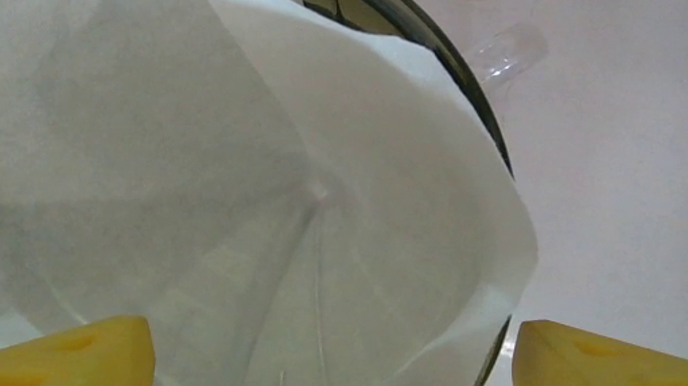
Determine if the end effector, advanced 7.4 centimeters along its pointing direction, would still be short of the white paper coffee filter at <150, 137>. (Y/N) N
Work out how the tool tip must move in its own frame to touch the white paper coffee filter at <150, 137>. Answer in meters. left: 0.039, up: 0.026 and forward: 0.031
